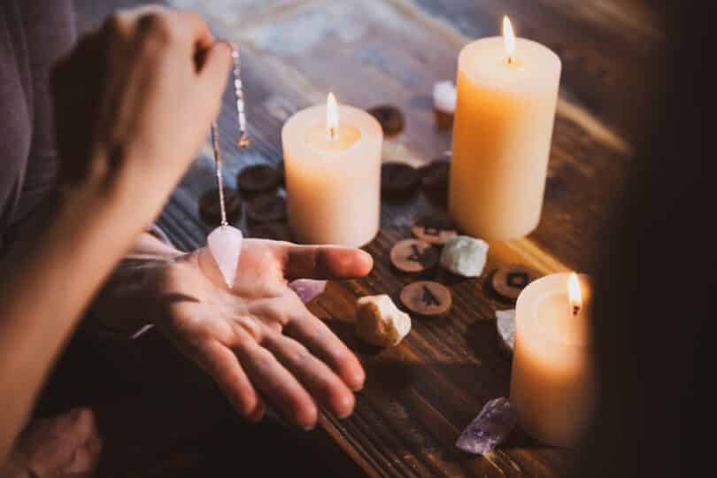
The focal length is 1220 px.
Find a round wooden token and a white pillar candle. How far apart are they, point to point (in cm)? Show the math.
Round wooden token: at (413, 256), depth ≈ 81.9 cm
White pillar candle: at (502, 135), depth ≈ 79.0 cm
Difference in the image plane ≈ 9.7 cm
Depth difference = 81.9 − 79.0 = 2.9 cm
Total distance = √(difference in the image plane² + depth difference²) = √(9.7² + 2.9²) = 10.1 cm
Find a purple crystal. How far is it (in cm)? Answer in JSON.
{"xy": [489, 427], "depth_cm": 70.2}
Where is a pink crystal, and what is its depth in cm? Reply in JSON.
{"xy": [226, 250], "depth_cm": 75.5}
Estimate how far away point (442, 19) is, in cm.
108.1
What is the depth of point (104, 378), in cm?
81.9
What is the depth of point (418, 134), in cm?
93.6
